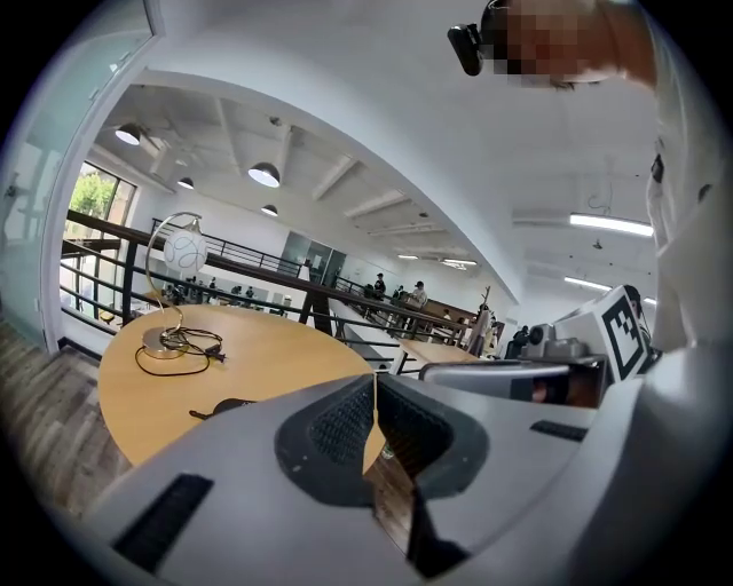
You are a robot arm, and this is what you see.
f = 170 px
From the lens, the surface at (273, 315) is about 38.9 in away.
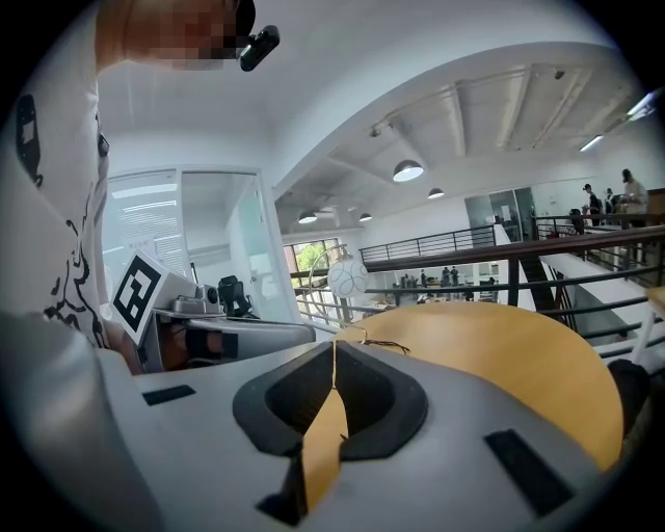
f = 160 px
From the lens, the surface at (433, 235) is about 209.6 in away.
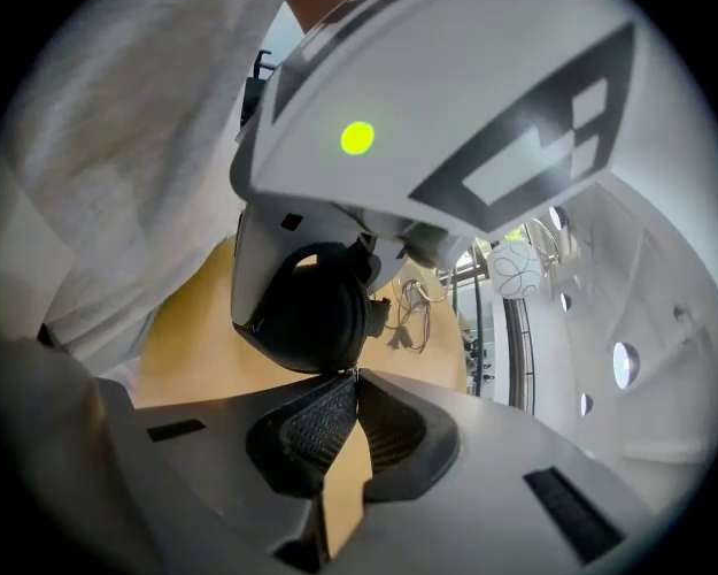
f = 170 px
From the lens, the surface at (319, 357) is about 4.1 in away.
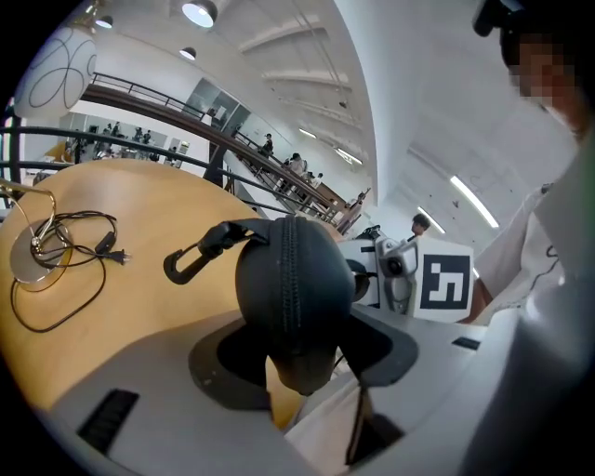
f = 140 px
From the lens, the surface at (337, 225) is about 104.9 in away.
